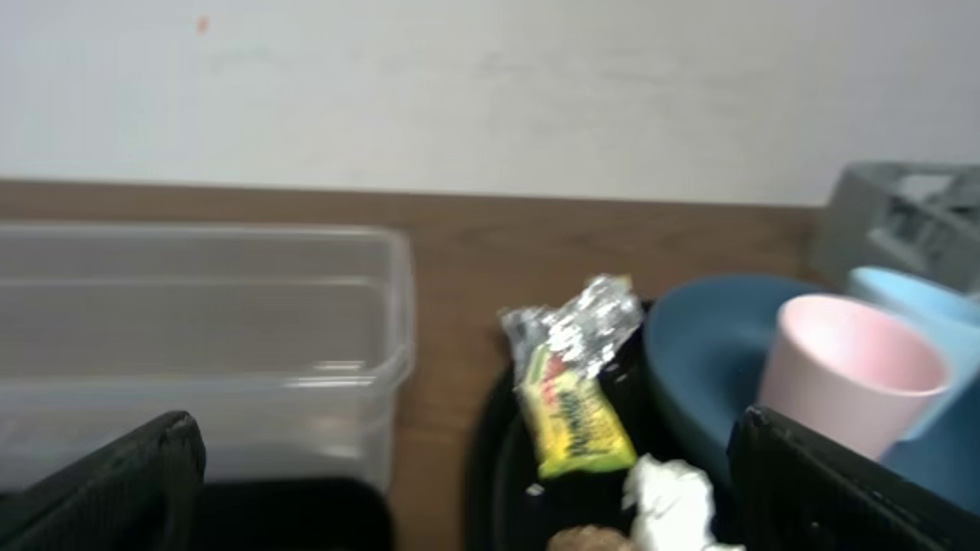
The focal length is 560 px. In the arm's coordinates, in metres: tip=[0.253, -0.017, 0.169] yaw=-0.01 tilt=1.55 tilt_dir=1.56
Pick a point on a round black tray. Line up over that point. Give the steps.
Round black tray: at (517, 515)
Spot straight below the gripper: below the picture
Error right in the picture ≈ 0.040 m
Error up in the picture ≈ 0.113 m
Picture right, in the arm's axes = (cos(yaw), sin(yaw)) = (cos(-0.01), sin(-0.01)) = (1.000, -0.010)
Picture up, in the arm's axes = (-sin(yaw), cos(yaw)) = (0.010, 1.000)
Move = error right × picture right + error up × picture up = 0.040 × (1.000, -0.010) + 0.113 × (0.010, 1.000) = (0.041, 0.113) m
Goal = tip + move = (0.253, -0.017) + (0.041, 0.113) = (0.294, 0.096) m
Length of the move = √(0.041² + 0.113²) = 0.120 m
Already lined up (within 0.02 m)? 0.120 ≥ 0.02, so no
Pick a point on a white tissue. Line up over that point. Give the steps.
White tissue: at (666, 484)
Spot straight below the gripper: below the picture
Error right in the picture ≈ 0.103 m
Error up in the picture ≈ 0.107 m
Picture right, in the arm's axes = (cos(yaw), sin(yaw)) = (cos(-0.01), sin(-0.01)) = (1.000, -0.010)
Picture up, in the arm's axes = (-sin(yaw), cos(yaw)) = (0.010, 1.000)
Move = error right × picture right + error up × picture up = 0.103 × (1.000, -0.010) + 0.107 × (0.010, 1.000) = (0.104, 0.106) m
Goal = tip + move = (0.253, -0.017) + (0.104, 0.106) = (0.357, 0.089) m
Length of the move = √(0.104² + 0.106²) = 0.148 m
Already lined up (within 0.02 m)? 0.148 ≥ 0.02, so no
